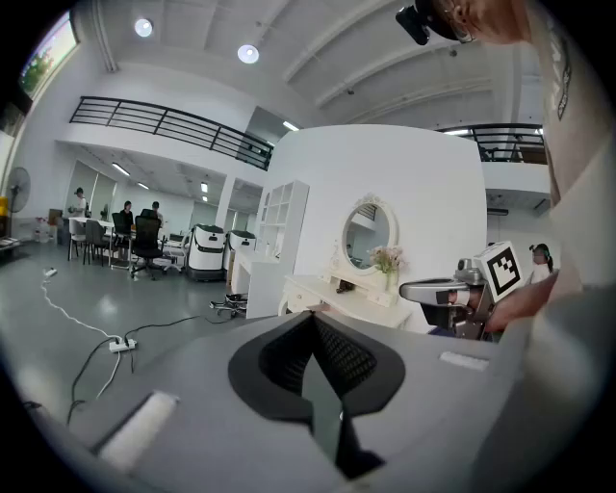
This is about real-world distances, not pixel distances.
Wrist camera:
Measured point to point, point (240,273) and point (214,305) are 0.6 m apart.
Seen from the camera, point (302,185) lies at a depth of 1.9 m.
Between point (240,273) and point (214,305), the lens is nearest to point (214,305).
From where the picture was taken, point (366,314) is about 0.7 m away.
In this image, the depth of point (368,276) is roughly 1.1 m.
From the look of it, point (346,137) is 1.6 m from the camera.
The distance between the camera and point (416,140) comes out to 0.9 m.
